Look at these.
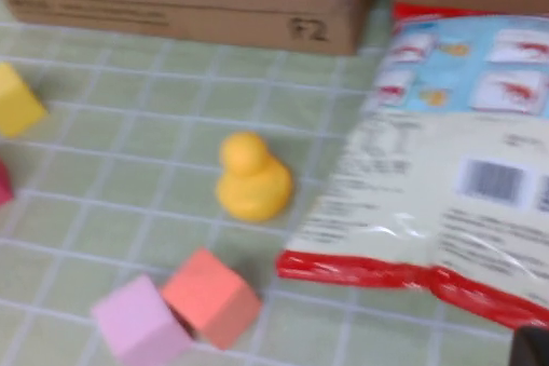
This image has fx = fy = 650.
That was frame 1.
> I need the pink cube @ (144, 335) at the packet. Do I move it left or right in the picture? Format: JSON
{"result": "right"}
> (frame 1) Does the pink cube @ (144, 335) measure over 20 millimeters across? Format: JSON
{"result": true}
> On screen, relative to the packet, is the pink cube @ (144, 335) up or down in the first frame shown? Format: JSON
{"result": "down"}
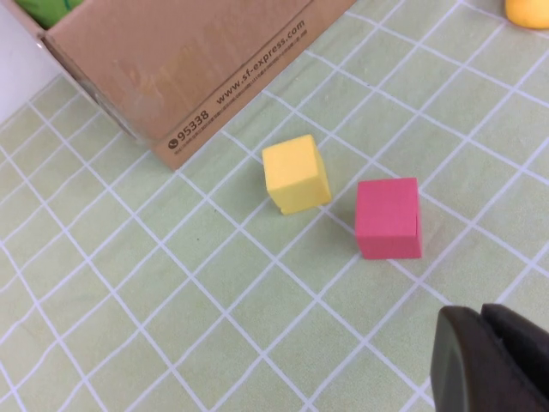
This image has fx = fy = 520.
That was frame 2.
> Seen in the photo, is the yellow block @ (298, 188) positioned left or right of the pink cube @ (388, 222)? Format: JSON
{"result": "left"}
